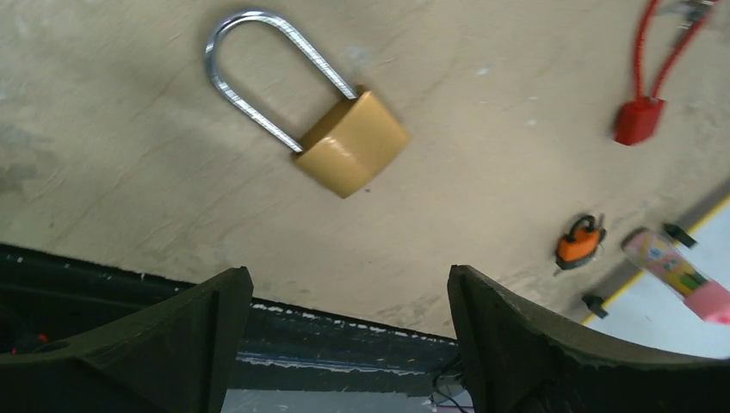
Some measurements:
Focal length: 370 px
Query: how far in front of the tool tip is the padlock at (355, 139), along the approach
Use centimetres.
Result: 8.1 cm.
